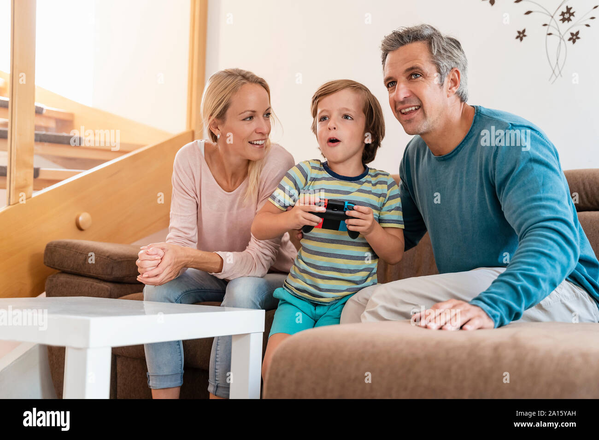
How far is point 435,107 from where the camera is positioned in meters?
1.35

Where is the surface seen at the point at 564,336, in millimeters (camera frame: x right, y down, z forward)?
(358, 158, 728)

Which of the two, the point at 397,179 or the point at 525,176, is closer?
the point at 525,176

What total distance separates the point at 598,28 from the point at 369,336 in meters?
1.91

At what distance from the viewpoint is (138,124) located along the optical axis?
2854mm

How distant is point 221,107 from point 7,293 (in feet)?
3.71

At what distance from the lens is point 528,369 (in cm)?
64

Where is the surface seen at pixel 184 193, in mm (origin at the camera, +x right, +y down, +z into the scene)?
(-357, -84, 1674)

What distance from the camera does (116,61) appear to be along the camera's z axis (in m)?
2.72

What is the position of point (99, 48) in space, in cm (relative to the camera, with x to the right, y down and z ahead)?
(-97, -83, 261)

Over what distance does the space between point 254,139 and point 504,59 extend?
47.9 inches

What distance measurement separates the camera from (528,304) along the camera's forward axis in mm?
918

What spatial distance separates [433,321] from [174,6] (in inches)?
109

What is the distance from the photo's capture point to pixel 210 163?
5.67ft

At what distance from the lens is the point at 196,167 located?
1693 mm

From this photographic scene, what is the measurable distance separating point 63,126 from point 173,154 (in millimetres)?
670

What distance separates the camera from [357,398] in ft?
2.19

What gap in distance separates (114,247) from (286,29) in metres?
1.59

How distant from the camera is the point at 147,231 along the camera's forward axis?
2.82 m
